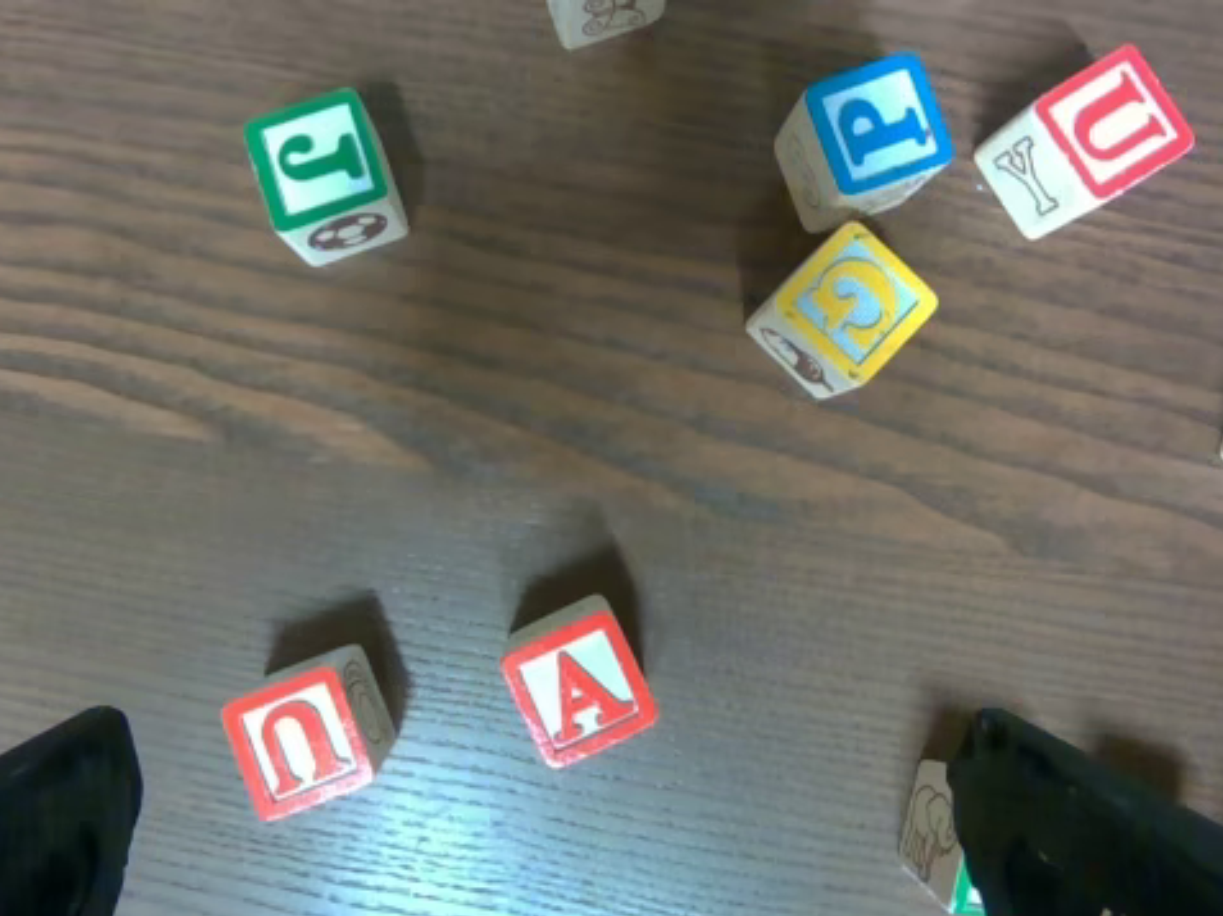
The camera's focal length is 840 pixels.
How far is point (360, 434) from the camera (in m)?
0.233
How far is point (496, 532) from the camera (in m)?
0.231
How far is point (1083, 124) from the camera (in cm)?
20.2
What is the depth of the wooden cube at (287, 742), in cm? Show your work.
Actual span: about 3.7 cm
Opposite edges: (236, 762), (382, 705)
Span in pixels = sqrt((382 - 236)^2 + (762 - 705)^2) = 157 px
Distance = focal length * actual span / span in pixels = 840 * 3.7 / 157 = 19.8 cm
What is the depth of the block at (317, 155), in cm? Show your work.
Actual span: about 4.0 cm
Opposite edges: (299, 102), (351, 255)
Span in pixels = sqrt((351 - 299)^2 + (255 - 102)^2) = 162 px
Distance = focal length * actual span / span in pixels = 840 * 4.0 / 162 = 20.7 cm
